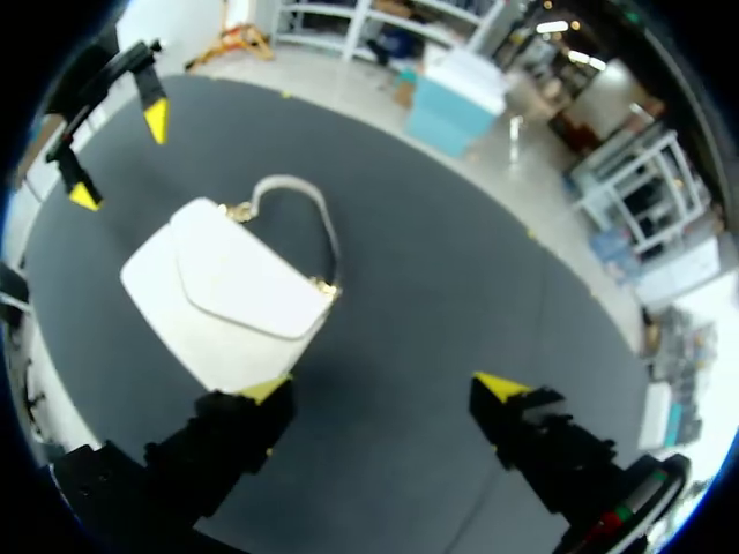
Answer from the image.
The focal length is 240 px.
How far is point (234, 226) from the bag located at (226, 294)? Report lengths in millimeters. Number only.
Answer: 72
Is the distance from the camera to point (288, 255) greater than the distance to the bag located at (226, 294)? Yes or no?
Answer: Yes
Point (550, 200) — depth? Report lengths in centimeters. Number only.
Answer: 202.0
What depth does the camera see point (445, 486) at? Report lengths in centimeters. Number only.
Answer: 22.4
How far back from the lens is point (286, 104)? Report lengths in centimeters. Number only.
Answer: 35.2
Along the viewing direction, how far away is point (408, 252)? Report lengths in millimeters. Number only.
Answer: 314
